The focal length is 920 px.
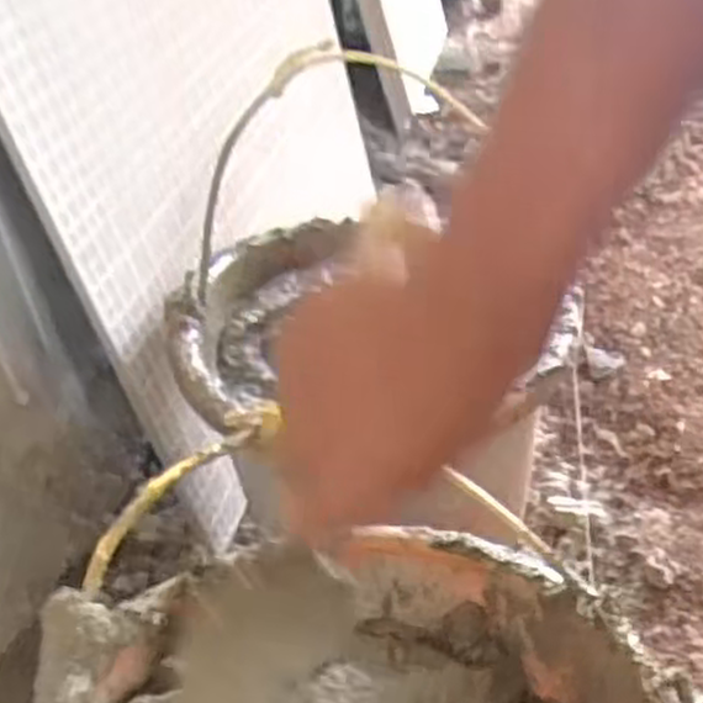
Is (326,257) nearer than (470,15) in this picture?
Yes

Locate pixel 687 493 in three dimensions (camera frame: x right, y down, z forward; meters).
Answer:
(0.285, 0.120, 0.738)

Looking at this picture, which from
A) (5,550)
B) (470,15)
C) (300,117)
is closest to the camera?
(5,550)

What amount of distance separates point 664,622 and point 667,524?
10.4 cm

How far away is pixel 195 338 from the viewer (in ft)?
1.875

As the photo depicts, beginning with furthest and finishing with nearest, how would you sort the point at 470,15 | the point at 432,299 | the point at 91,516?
the point at 470,15, the point at 91,516, the point at 432,299

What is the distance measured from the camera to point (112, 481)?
696 mm

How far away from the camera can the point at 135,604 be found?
41.6 centimetres

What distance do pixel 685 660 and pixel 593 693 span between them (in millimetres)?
262

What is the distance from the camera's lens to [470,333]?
0.306 metres

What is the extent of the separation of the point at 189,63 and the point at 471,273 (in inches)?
19.18

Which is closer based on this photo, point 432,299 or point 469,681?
point 432,299

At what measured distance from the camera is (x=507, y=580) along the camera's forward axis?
1.368ft

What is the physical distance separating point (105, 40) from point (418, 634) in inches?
16.14

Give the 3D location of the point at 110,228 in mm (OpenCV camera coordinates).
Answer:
(-137, -69, 601)

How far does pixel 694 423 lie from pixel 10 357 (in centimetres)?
55.0

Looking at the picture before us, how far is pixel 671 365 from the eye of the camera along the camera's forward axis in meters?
0.874

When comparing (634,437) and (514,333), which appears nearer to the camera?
(514,333)

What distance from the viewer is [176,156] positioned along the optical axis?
694 mm

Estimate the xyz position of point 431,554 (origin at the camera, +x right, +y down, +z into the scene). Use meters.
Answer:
(0.039, 0.097, 0.434)

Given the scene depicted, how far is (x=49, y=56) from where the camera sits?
56.7 centimetres

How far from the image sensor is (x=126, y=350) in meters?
0.617

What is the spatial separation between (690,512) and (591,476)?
0.302 ft
